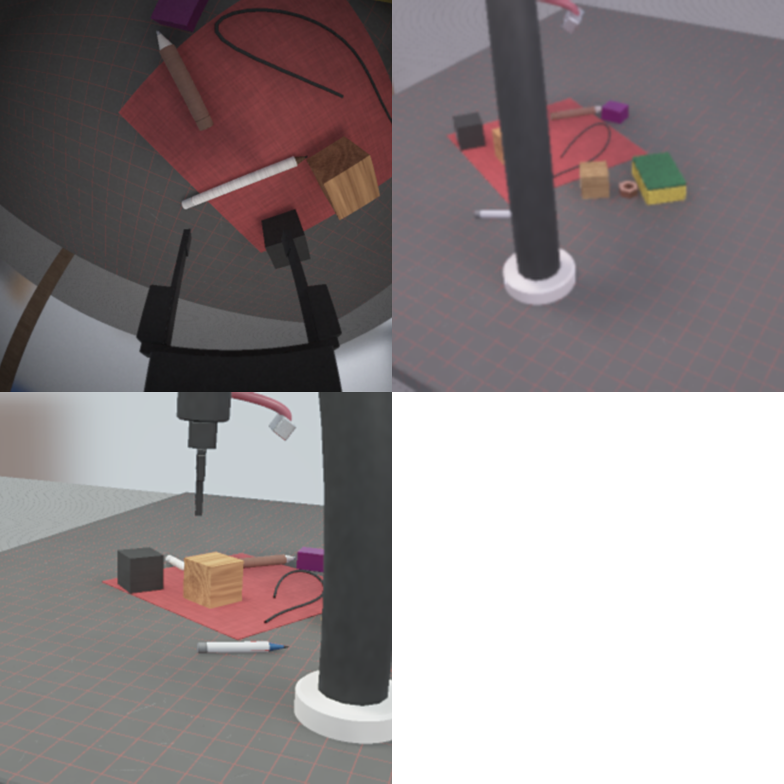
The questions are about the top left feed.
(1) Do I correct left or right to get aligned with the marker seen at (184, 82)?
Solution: Left
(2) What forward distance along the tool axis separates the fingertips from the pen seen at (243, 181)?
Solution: 7.9 centimeters
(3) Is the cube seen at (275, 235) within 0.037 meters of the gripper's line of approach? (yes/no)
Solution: No
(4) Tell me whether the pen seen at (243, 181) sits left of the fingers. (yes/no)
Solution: No
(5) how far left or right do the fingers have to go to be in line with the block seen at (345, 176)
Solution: Right by 9.3 centimeters
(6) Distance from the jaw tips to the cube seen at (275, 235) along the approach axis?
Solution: 5.7 centimeters
